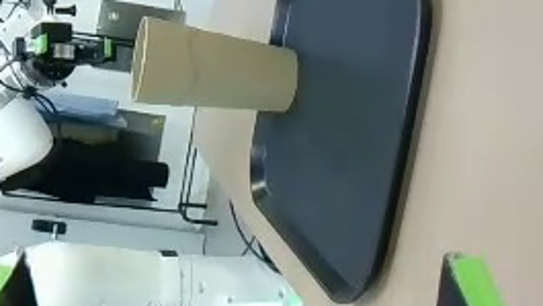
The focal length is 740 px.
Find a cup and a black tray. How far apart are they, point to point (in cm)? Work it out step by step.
Cup: pixel (193, 68), depth ≈ 69.9 cm
Black tray: pixel (353, 13), depth ≈ 61.0 cm
Gap in the image plane ≈ 14.4 cm
Depth gap = 69.9 - 61.0 = 8.9 cm
Total distance = sqrt(gap in the image plane^2 + depth gap^2) = sqrt(14.4^2 + 8.9^2) = 16.9 cm
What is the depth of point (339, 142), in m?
0.609
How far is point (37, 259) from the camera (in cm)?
95.9
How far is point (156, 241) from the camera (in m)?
4.420
